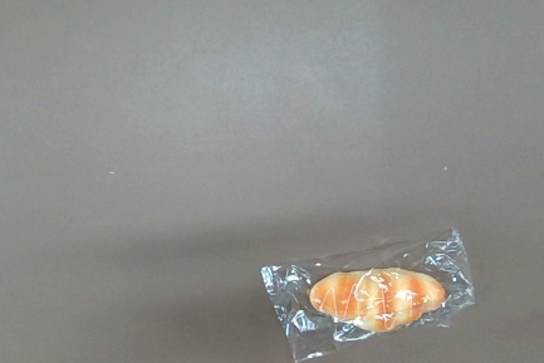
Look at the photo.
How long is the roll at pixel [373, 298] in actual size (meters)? 0.131 meters
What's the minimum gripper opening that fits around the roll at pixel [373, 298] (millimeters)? 63 millimeters
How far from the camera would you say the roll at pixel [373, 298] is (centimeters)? 47.3 centimeters
